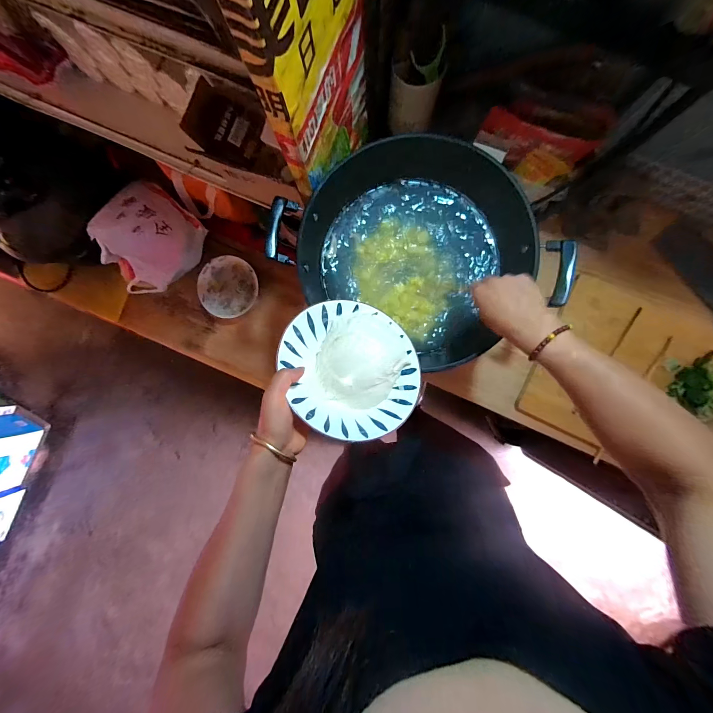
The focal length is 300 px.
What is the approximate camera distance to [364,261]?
0.565 m

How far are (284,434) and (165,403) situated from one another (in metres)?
1.669

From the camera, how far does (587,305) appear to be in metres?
0.672

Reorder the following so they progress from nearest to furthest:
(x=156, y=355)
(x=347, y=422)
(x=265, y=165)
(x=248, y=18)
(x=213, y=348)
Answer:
(x=248, y=18)
(x=347, y=422)
(x=265, y=165)
(x=213, y=348)
(x=156, y=355)

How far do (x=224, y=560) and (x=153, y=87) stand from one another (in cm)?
85.2

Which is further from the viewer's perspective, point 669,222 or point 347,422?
point 669,222

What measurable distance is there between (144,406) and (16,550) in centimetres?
107.2

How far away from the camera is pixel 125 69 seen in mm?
582

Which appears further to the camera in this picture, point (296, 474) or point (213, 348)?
point (296, 474)

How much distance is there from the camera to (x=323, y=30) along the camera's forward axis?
1.102 ft

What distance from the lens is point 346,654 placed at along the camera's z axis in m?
0.259

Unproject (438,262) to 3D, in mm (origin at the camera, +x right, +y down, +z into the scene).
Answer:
(153, -175, 562)

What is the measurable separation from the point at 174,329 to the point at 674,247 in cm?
138.2

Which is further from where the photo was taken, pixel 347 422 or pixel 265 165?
pixel 265 165

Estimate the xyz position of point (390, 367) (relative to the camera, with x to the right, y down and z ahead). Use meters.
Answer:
(0.046, 0.015, 0.415)

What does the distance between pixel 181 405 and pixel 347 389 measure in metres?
1.592

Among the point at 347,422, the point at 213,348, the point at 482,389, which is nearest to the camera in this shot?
the point at 347,422

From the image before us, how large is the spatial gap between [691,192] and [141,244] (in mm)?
1276

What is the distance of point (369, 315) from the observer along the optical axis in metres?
0.435

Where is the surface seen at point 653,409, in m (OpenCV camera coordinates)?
(0.288, 0.052, 0.293)

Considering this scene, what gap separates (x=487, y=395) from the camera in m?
0.673

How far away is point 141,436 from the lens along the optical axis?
5.448 feet

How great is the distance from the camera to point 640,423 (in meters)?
0.293
